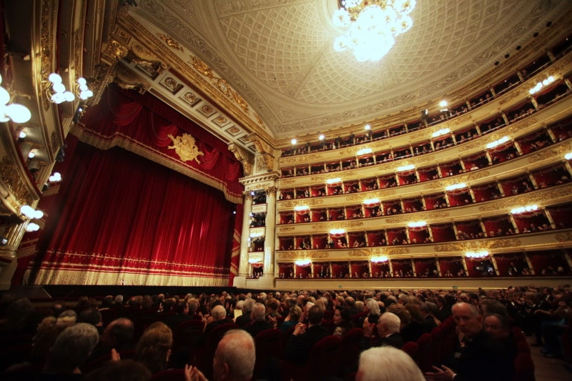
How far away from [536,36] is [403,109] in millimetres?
6312

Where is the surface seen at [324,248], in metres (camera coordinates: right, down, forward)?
(2.33, 3.53, 15.02)

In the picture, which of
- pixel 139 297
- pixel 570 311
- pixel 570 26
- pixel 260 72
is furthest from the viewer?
pixel 260 72

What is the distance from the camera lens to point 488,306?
277cm

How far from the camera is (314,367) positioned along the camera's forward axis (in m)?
2.41

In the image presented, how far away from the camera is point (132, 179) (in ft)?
41.3

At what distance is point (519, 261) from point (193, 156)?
1662cm

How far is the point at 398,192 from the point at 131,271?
1458 cm

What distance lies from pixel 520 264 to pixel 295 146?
13.9 metres

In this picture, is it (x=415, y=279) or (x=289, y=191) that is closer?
(x=415, y=279)

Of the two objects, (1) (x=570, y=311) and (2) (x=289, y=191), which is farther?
(2) (x=289, y=191)

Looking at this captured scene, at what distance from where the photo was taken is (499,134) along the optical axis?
478 inches

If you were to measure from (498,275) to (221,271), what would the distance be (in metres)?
14.5

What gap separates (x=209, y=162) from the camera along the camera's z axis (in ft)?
49.2

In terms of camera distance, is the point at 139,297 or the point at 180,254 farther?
the point at 180,254

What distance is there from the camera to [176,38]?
12484 millimetres

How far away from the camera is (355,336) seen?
304 cm

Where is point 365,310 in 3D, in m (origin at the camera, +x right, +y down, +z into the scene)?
(1.65, 2.51, 5.16)

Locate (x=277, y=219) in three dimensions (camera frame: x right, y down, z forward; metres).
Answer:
(-0.56, 1.94, 16.72)

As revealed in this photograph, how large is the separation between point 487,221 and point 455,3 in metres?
10.7

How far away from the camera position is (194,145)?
47.4 feet

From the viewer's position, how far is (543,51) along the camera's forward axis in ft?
36.3

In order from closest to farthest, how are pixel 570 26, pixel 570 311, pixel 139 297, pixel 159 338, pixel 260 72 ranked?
1. pixel 159 338
2. pixel 570 311
3. pixel 139 297
4. pixel 570 26
5. pixel 260 72
